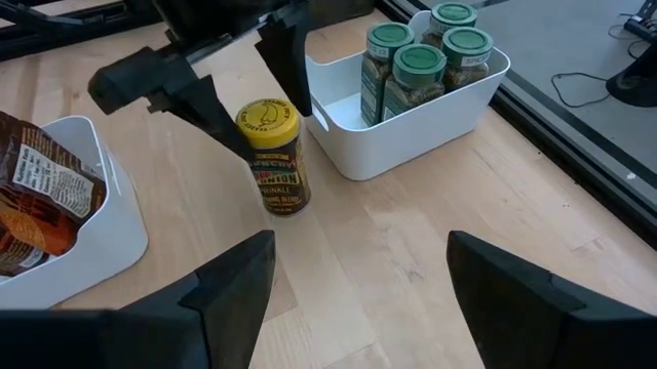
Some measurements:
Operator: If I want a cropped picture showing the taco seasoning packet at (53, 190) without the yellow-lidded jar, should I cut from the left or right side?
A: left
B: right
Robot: B
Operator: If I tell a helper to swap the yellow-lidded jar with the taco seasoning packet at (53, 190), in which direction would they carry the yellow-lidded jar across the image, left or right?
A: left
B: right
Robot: A
